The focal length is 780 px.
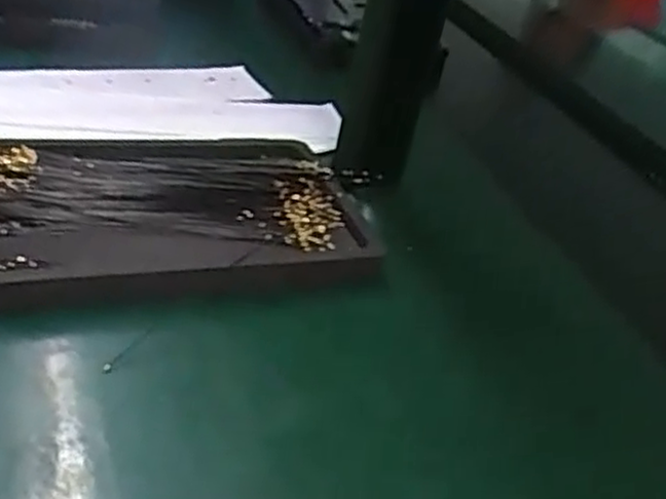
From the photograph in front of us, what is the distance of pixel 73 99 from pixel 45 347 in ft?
1.016

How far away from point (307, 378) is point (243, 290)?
6.6 cm

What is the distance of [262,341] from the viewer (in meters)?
0.426

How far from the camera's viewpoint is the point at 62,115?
1.944ft

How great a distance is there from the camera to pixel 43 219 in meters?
0.460

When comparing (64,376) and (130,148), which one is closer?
(64,376)

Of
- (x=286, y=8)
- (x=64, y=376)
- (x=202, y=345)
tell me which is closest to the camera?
(x=64, y=376)

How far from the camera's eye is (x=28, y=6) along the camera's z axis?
2.282ft

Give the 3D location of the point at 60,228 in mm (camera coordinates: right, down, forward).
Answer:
(-162, -13, 457)

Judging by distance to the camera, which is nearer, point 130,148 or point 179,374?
point 179,374

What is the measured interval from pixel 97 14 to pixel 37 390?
456 millimetres

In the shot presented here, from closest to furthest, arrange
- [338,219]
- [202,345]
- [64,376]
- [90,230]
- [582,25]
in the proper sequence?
1. [64,376]
2. [202,345]
3. [90,230]
4. [338,219]
5. [582,25]

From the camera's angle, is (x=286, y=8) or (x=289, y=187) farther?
(x=286, y=8)

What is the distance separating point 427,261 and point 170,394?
21.1 cm

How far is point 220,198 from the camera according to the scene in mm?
515

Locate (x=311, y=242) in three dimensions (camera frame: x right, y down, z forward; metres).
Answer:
(-0.013, -0.004, 0.496)

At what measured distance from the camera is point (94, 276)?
1.378 ft

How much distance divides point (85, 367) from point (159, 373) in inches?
1.45

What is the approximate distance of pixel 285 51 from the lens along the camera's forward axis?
0.875 m

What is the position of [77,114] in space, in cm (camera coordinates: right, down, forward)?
(-20.0, -10.6, 60.2)

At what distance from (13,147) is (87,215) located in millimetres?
79

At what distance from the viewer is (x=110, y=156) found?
530mm

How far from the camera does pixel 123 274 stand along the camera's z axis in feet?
1.397
